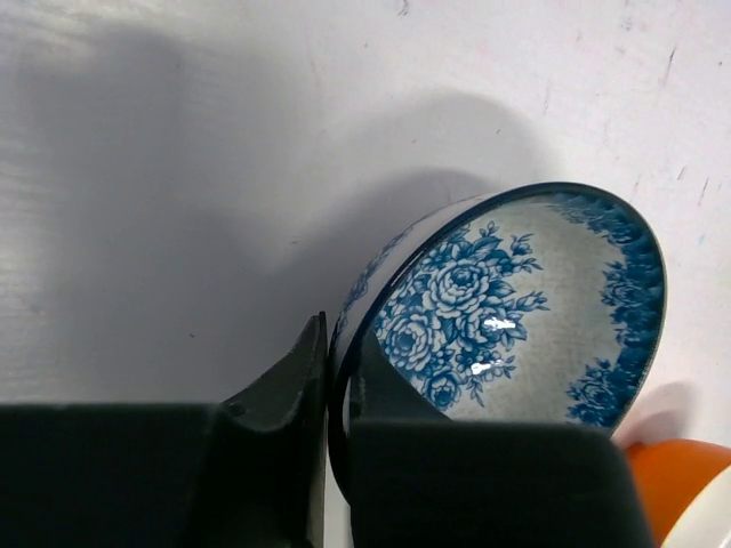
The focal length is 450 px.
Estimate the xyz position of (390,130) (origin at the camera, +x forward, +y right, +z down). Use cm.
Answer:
(15.1, 0.9, -4.9)

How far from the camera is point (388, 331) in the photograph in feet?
0.496

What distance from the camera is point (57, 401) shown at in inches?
5.23

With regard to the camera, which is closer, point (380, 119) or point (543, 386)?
point (380, 119)

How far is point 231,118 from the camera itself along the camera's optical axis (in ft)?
0.419

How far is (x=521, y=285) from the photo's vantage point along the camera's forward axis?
163mm

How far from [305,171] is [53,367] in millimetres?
95

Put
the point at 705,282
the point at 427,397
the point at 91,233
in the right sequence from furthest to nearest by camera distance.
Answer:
the point at 705,282
the point at 427,397
the point at 91,233

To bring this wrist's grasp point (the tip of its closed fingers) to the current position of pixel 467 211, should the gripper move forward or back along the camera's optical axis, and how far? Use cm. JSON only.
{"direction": "back", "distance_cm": 3.4}

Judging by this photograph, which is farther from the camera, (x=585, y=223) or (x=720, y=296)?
(x=720, y=296)

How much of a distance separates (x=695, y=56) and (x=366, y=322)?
0.701 feet

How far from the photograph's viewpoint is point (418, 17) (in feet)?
0.465

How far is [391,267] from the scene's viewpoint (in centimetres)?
11.5

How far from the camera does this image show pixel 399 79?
0.146 meters

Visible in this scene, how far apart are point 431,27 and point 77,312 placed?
14.0 cm

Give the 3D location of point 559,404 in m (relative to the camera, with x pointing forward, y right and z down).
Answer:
(0.169, 0.074, 0.049)

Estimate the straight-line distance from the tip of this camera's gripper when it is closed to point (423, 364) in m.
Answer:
0.034

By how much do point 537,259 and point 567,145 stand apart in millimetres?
66

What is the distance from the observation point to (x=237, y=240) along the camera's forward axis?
0.141 metres

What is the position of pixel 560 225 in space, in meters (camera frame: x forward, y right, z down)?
(0.141, 0.062, -0.016)

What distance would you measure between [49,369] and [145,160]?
0.067 meters

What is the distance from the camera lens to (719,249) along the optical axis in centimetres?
27.8

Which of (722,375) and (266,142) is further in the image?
(722,375)

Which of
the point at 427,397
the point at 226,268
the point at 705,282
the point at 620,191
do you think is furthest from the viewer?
the point at 705,282

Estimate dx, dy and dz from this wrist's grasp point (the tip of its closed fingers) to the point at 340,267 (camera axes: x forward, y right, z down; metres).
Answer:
(0.011, -0.002, -0.021)

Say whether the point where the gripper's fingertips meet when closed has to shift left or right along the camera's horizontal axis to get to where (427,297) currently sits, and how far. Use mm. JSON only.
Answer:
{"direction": "right", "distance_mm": 28}
